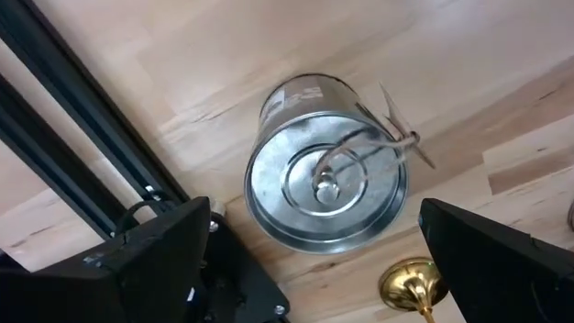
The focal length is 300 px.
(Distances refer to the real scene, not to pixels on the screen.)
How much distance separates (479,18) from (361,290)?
25.2 centimetres

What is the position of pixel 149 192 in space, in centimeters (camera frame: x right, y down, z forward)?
(-10.6, 2.4, 22.8)

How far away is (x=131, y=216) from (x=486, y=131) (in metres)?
0.283

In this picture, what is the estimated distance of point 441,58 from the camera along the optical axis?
20.1 centimetres

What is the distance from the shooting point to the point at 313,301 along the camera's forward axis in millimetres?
305

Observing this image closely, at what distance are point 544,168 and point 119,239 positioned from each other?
298mm

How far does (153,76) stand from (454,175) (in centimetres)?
24.3

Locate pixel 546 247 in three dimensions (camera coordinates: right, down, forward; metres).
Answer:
(0.061, 0.020, 0.068)

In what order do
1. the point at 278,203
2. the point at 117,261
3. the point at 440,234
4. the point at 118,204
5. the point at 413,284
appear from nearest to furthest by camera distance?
the point at 117,261 < the point at 440,234 < the point at 278,203 < the point at 118,204 < the point at 413,284

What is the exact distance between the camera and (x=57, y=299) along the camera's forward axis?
45 millimetres

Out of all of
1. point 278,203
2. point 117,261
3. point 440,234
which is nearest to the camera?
point 117,261

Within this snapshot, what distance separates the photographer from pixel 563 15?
0.189m

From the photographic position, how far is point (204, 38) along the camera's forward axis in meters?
0.197

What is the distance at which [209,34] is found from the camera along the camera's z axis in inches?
7.73

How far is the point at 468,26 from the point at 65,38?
0.267 metres

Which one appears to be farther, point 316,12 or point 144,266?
point 316,12

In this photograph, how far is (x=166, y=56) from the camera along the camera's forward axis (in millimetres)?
203

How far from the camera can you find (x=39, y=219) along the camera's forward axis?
258mm

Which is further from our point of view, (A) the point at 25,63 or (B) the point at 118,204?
(B) the point at 118,204

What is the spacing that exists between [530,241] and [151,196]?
9.01 inches

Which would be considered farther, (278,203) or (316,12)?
(316,12)

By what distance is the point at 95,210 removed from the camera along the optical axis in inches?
9.28

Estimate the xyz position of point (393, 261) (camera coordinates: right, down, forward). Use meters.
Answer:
(0.102, 0.096, 0.280)
